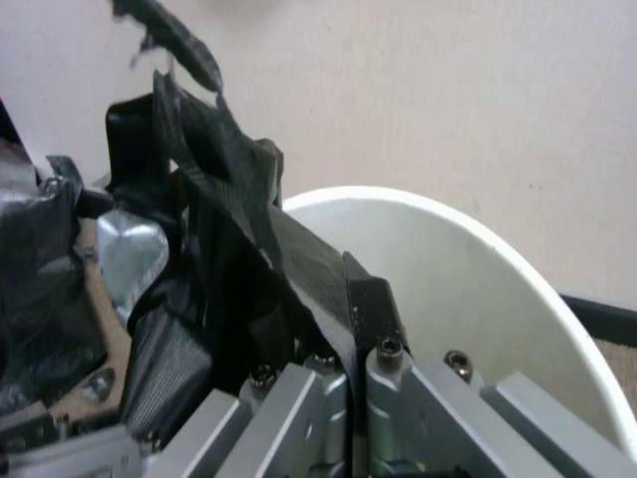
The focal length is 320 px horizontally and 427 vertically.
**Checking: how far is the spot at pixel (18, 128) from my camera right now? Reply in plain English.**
Close to 61.9 cm.

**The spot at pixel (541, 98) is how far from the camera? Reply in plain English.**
It's about 39.3 cm away.

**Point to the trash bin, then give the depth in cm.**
(464, 267), 25.5 cm

